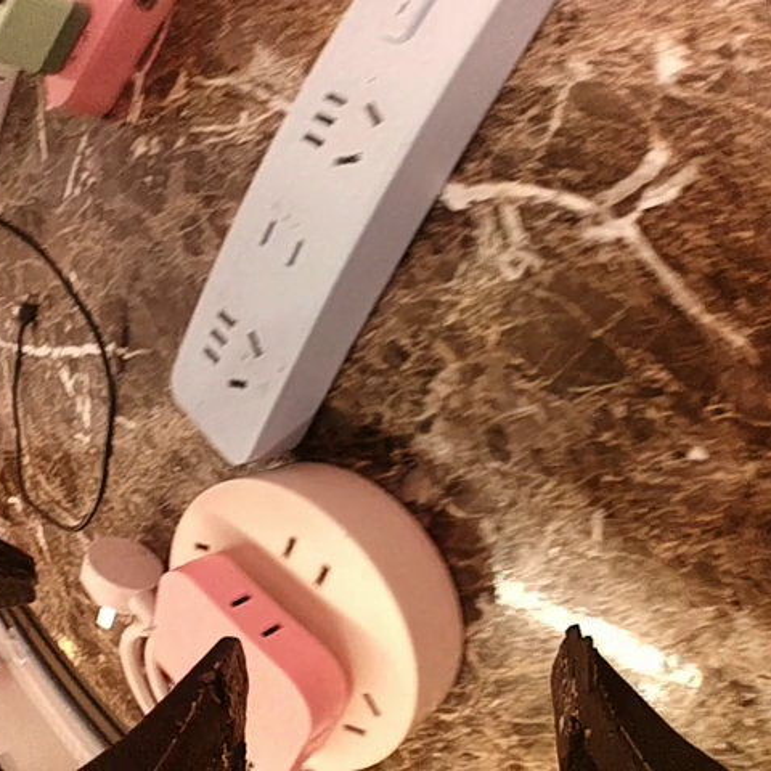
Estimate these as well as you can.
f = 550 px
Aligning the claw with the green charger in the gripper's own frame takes 0.17 m to the left and 0.16 m up.
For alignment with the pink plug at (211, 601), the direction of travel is left.
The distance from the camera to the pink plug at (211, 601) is 0.14 m.
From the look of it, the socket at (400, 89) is 0.12 m from the camera.
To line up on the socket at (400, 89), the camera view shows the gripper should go up.
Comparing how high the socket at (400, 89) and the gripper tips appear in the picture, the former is higher.
